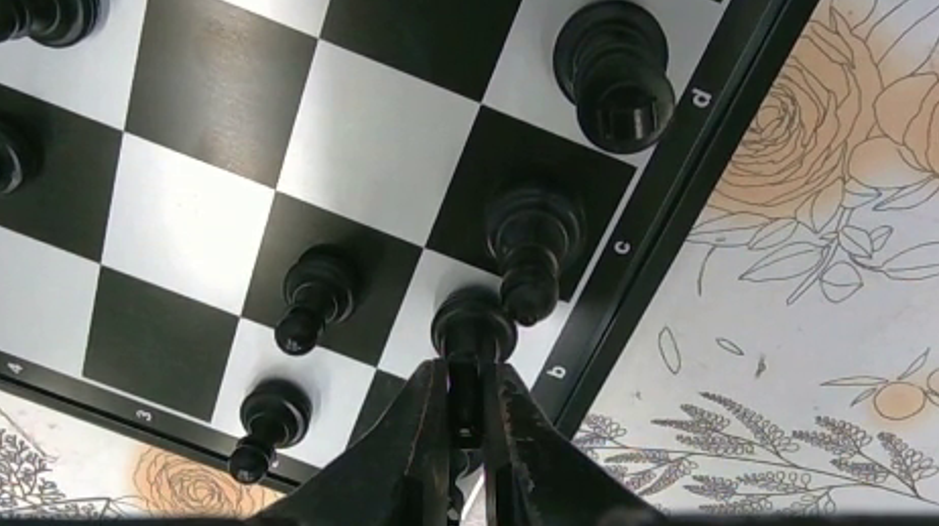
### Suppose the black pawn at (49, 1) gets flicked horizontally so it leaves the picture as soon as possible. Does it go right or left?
left

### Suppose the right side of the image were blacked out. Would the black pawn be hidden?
no

